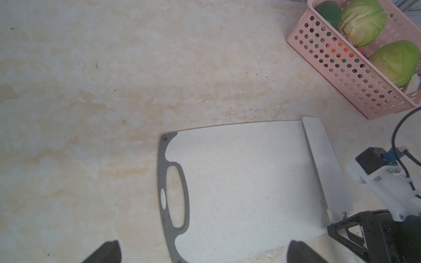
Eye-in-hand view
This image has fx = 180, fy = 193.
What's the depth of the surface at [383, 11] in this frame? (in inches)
about 16.6 in
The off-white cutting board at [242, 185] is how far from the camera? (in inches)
about 12.0 in
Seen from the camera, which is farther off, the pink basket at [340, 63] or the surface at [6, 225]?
the pink basket at [340, 63]
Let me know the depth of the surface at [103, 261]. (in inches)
about 2.8 in
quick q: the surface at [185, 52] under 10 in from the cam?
no
